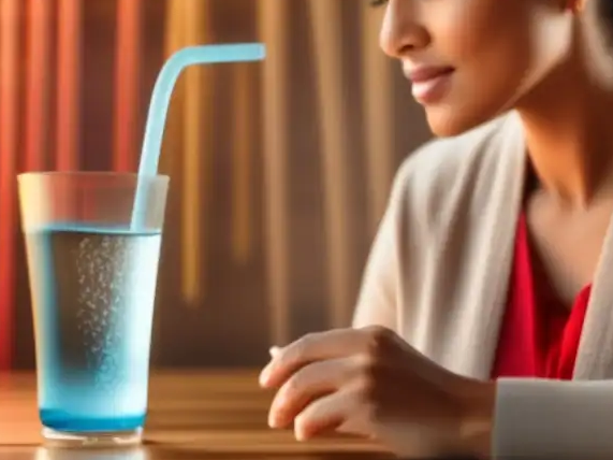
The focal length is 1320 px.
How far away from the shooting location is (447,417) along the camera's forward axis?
2.90 ft

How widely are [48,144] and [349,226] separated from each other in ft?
1.53

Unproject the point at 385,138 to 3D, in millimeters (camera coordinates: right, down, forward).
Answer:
(122, -140, 2018)

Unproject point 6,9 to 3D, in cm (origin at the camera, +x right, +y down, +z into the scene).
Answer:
(-44, -33, 196)

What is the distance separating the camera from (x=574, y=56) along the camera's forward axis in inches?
51.1

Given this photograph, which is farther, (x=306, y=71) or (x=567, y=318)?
(x=306, y=71)

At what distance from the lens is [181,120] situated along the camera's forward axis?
6.59 feet

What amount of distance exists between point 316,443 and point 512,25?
0.44 m

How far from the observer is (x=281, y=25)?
1.98 metres

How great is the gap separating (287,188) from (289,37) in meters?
0.23

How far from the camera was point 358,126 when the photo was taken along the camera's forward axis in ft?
6.68

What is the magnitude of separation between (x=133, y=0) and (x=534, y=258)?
0.88 metres

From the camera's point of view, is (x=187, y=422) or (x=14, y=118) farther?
(x=14, y=118)

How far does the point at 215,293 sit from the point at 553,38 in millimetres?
900

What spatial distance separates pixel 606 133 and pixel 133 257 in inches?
23.2

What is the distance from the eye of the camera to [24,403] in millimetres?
1348

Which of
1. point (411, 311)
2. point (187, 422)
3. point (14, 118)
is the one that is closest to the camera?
point (187, 422)

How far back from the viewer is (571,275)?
1.32 metres

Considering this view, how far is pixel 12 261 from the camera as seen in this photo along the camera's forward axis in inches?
77.8

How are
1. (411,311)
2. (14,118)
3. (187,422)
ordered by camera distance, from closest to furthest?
(187,422)
(411,311)
(14,118)

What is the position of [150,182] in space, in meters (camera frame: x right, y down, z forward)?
(-0.11, -0.03, 0.94)

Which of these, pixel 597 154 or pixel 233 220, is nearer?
pixel 597 154

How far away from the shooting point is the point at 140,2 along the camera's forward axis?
1.98 meters
